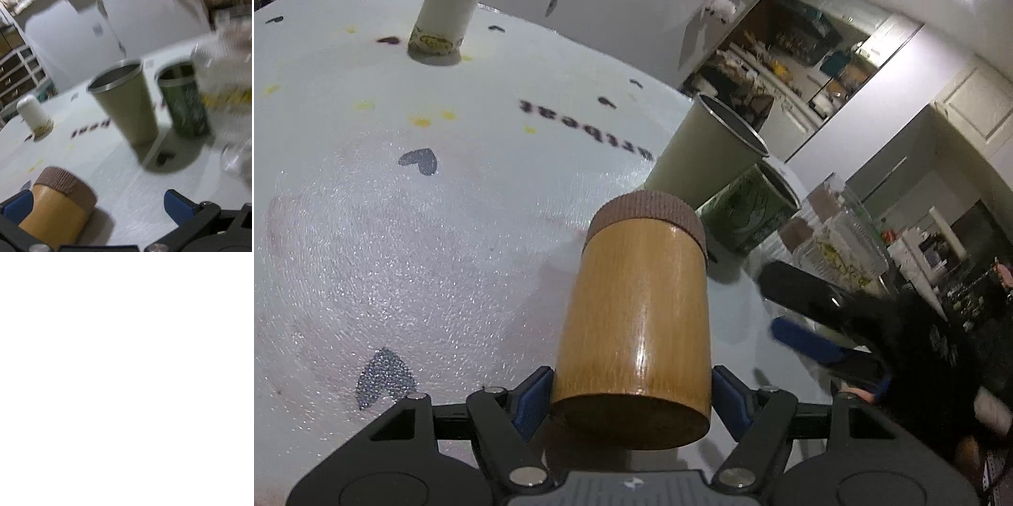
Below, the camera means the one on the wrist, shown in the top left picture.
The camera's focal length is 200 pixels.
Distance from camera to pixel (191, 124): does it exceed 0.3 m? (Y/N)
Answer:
N.
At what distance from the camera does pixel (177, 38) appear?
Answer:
1.151 m.
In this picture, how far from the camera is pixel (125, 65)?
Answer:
0.287 m.
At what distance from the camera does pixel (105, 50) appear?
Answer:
1.239 m.
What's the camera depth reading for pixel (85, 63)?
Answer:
1.296 m.
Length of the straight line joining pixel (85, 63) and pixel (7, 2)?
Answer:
0.708 m.
